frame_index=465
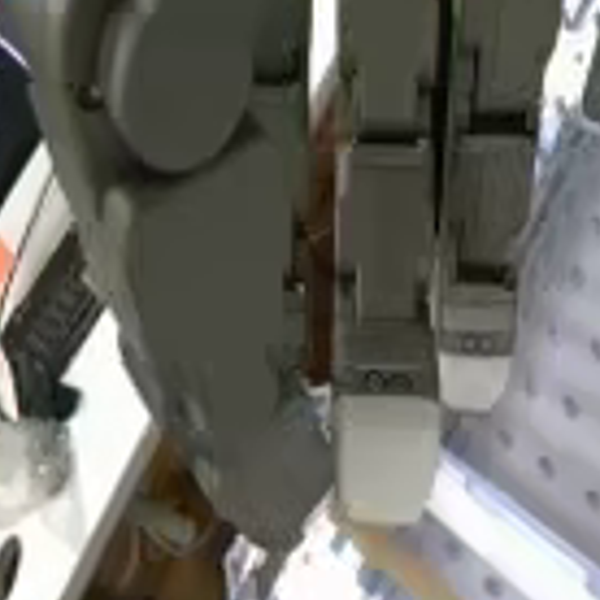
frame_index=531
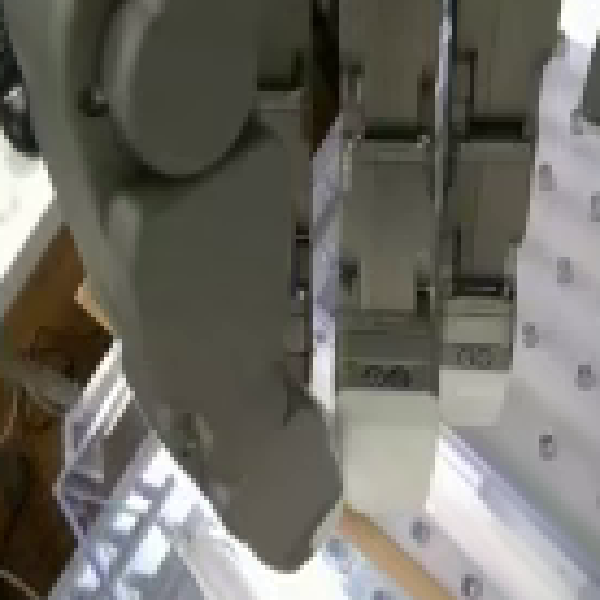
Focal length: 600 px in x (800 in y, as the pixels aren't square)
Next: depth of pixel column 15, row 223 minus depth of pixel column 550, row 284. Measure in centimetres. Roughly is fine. ~31 centimeters.
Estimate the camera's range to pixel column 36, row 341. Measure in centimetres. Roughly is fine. ~162 centimeters.
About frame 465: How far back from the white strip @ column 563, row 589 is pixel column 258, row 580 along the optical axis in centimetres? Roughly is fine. ~5 centimeters.
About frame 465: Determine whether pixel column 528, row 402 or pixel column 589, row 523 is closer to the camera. Pixel column 589, row 523.
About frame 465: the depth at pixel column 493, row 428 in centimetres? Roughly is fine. ~31 centimeters.
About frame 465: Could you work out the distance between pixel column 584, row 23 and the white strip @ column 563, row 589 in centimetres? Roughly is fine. ~26 centimeters.
